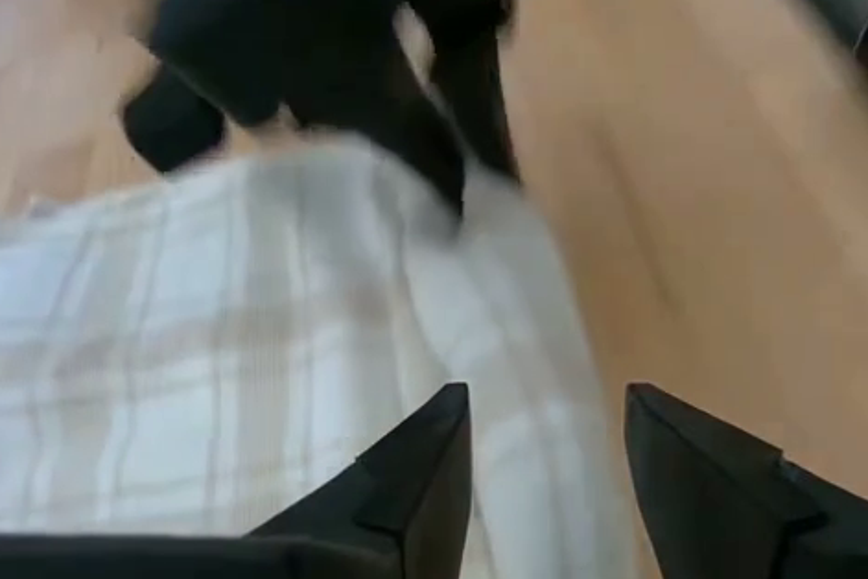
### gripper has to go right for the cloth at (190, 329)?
no

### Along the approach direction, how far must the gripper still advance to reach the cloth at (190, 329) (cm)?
14.3

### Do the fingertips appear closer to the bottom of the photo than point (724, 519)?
no

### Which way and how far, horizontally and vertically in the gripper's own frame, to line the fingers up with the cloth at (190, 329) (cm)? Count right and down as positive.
(-14.2, 3.7)

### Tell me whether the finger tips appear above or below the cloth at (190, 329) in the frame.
below

